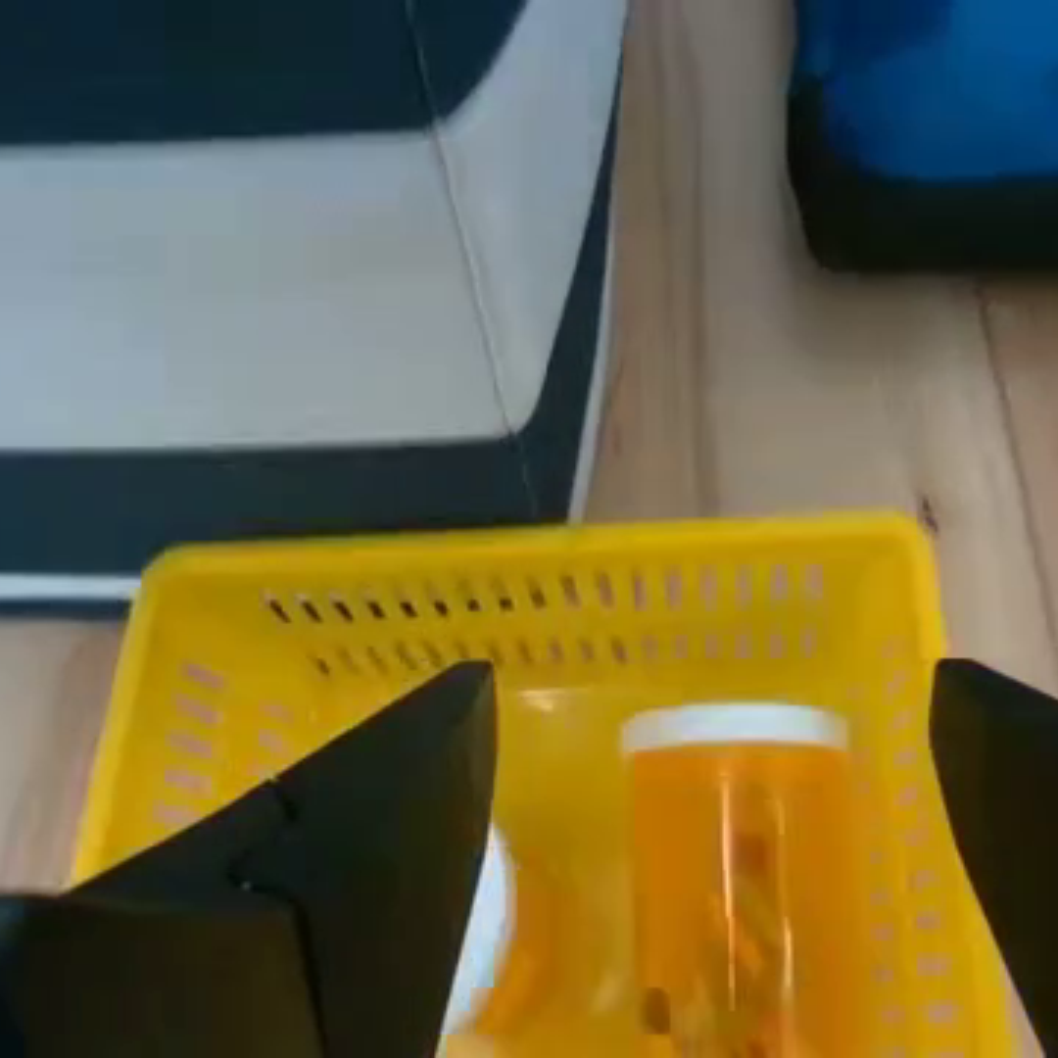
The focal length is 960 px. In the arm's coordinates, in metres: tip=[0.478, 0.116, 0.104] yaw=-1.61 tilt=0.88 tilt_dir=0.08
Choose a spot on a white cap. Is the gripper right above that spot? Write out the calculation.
White cap: pixel (736, 721)
Going straight down, the gripper lands at: (756, 846)
Error right in the picture ≈ -0.002 m
Error up in the picture ≈ 0.022 m
Picture right, in the arm's axes = (cos(yaw), sin(yaw)) = (cos(-1.61), sin(-1.61)) = (-0.039, -0.999)
Picture up, in the arm's axes = (-sin(yaw), cos(yaw)) = (0.999, -0.039)
Move = error right × picture right + error up × picture up = -0.002 × (-0.039, -0.999) + 0.022 × (0.999, -0.039) = (0.022, 0.001) m
Goal = tip + move = (0.478, 0.116) + (0.022, 0.001) = (0.500, 0.117) m
Length of the move = √(0.022² + 0.001²) = 0.022 m
Lined up (within 0.02 m)? 0.022 ≥ 0.02, so no
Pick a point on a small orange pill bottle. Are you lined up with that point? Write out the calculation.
Small orange pill bottle: pixel (742, 839)
Going straight down, the gripper lands at: (756, 846)
Error right in the picture ≈ -0.002 m
Error up in the picture ≈ 0.001 m
Picture right, in the arm's axes = (cos(yaw), sin(yaw)) = (cos(-1.61), sin(-1.61)) = (-0.039, -0.999)
Picture up, in the arm's axes = (-sin(yaw), cos(yaw)) = (0.999, -0.039)
Move = error right × picture right + error up × picture up = -0.002 × (-0.039, -0.999) + 0.001 × (0.999, -0.039) = (0.001, 0.002) m
Goal = tip + move = (0.478, 0.116) + (0.001, 0.002) = (0.479, 0.118) m
Length of the move = √(0.001² + 0.002²) = 0.002 m
Lined up (within 0.02 m)? 0.002 < 0.02, so yes
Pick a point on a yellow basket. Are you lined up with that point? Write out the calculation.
Yellow basket: pixel (630, 618)
Going straight down, the gripper lands at: (756, 846)
Error right in the picture ≈ -0.024 m
Error up in the picture ≈ 0.050 m
Picture right, in the arm's axes = (cos(yaw), sin(yaw)) = (cos(-1.61), sin(-1.61)) = (-0.039, -0.999)
Picture up, in the arm's axes = (-sin(yaw), cos(yaw)) = (0.999, -0.039)
Move = error right × picture right + error up × picture up = -0.024 × (-0.039, -0.999) + 0.050 × (0.999, -0.039) = (0.051, 0.022) m
Goal = tip + move = (0.478, 0.116) + (0.051, 0.022) = (0.529, 0.138) m
Length of the move = √(0.051² + 0.022²) = 0.056 m
Lined up (within 0.02 m)? 0.056 ≥ 0.02, so no
